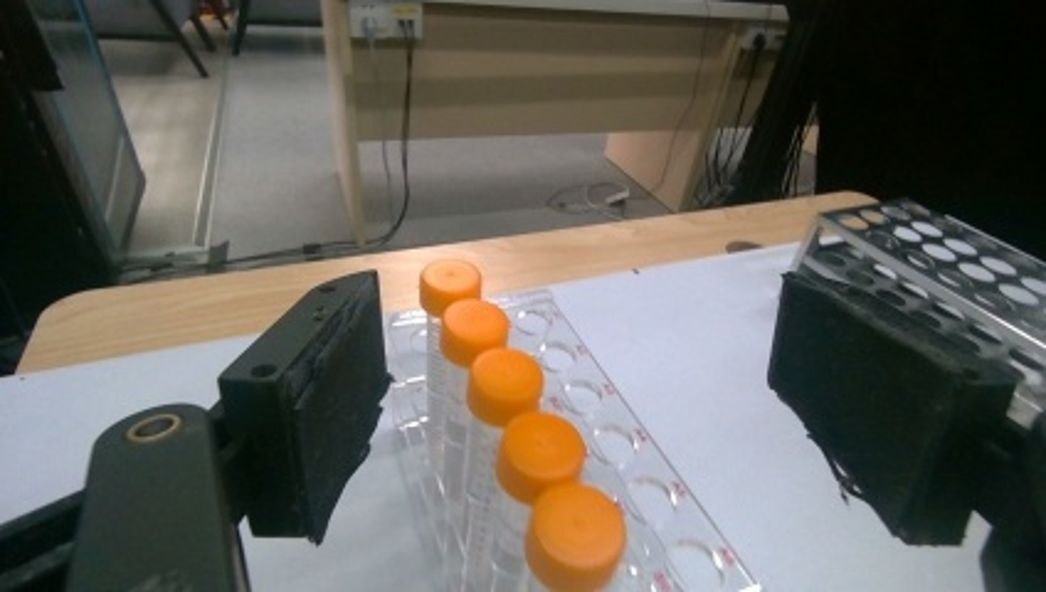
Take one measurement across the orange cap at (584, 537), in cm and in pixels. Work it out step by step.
Actual size ≈ 2.1 cm
Edges: (526, 537), (625, 537)
Apparent size = 625 - 526 = 99 px
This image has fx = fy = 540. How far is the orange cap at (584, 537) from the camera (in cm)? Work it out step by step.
Depth = focal length · actual size / apparent size = 540 · 2.1 / 99 = 11.5 cm
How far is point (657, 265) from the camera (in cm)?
46.8
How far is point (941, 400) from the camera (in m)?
0.068
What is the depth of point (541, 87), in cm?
151.2
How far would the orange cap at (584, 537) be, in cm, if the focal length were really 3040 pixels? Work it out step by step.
Depth = focal length · actual size / apparent size = 3040 · 2.1 / 99 = 64.5 cm
